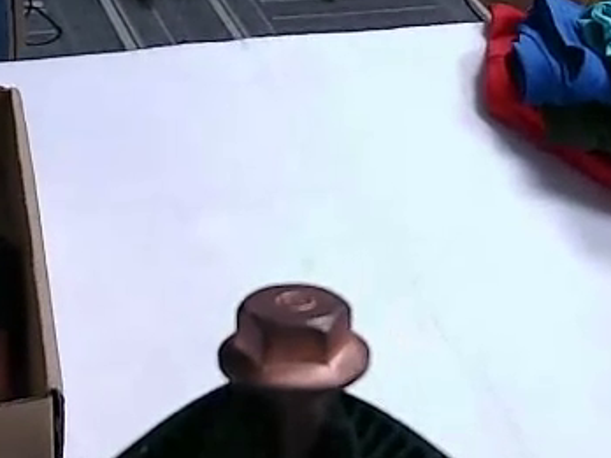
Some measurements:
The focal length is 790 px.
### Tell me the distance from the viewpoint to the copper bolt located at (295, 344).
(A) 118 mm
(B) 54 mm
A

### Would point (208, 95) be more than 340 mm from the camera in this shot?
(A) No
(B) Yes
B

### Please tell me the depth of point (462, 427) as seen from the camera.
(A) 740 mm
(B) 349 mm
B

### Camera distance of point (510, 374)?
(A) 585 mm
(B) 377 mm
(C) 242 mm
B

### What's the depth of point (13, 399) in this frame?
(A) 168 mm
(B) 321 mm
B

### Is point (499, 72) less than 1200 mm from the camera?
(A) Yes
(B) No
A

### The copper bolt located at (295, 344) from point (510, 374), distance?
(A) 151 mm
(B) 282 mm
B

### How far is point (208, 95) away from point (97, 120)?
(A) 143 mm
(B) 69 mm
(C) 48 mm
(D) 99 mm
B

